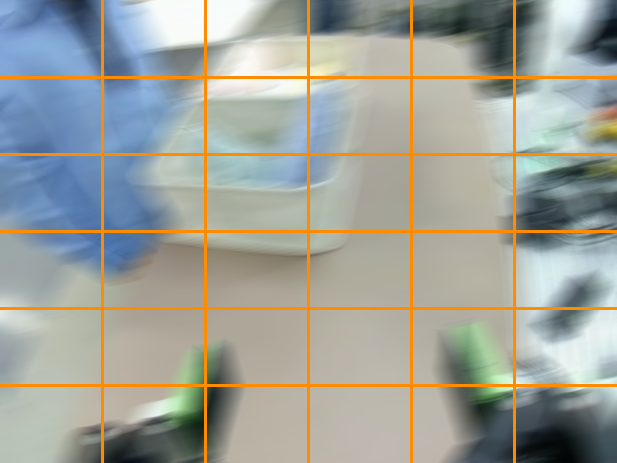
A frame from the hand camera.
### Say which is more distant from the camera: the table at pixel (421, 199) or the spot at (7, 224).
the spot at (7, 224)

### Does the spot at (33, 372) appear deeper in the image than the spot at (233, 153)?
yep

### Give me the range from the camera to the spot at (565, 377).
58.4 centimetres

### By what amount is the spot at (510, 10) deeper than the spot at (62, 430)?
115.4 centimetres

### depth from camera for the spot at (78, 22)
57.8 centimetres

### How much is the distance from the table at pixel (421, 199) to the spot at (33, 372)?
168.4 centimetres

